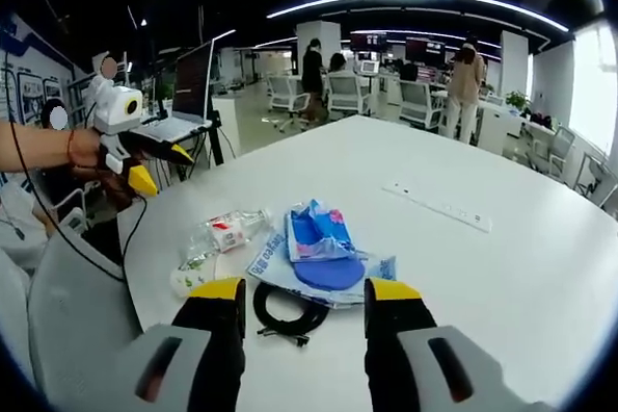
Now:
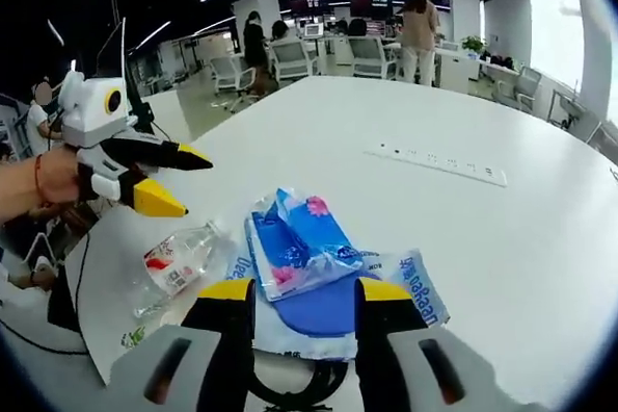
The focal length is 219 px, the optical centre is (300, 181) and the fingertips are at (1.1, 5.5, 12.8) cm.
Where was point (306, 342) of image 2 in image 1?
[307, 289]
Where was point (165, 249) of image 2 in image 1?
[228, 218]
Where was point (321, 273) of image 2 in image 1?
[327, 252]
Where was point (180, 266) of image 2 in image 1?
[236, 231]
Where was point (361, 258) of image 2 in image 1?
[355, 252]
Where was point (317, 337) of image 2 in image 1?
[314, 287]
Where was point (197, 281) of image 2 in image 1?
[242, 246]
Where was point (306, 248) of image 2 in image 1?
[322, 235]
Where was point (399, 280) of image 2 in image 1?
[376, 271]
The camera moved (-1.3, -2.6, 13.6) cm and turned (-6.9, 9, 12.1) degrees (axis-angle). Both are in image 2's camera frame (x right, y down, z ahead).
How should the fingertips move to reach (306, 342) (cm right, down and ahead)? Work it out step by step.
Same point in image 1: (307, 289)
Lens distortion: too large to triangulate
Depth by eye: about 14.7 cm
Right of the camera: about 0.5 cm
Down from the camera: about 13.5 cm
Offset = (right, down, depth) - fingertips = (0.5, 13.5, 14.7) - (1.1, 5.5, 12.8) = (-0.6, 8.0, 1.9) cm
Between the fingers? no
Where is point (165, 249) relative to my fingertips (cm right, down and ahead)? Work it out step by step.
Same point in image 1: (228, 218)
Lens distortion: too large to triangulate
Depth by eye: about 20.8 cm
Right of the camera: about -15.5 cm
Down from the camera: about 7.8 cm
Offset = (right, down, depth) - fingertips = (-15.5, 7.8, 20.8) - (1.1, 5.5, 12.8) = (-16.6, 2.3, 8.0) cm
Between the fingers? no
